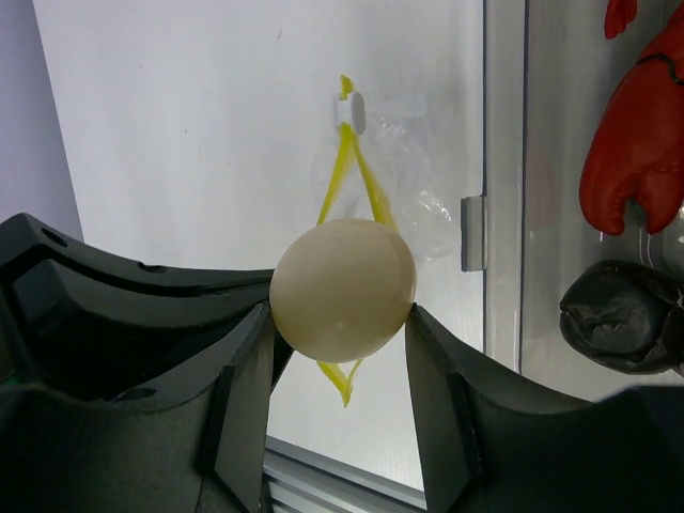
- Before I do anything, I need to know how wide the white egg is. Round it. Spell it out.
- five centimetres
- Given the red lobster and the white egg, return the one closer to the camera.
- the white egg
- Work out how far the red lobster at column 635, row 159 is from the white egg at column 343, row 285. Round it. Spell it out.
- seventeen centimetres
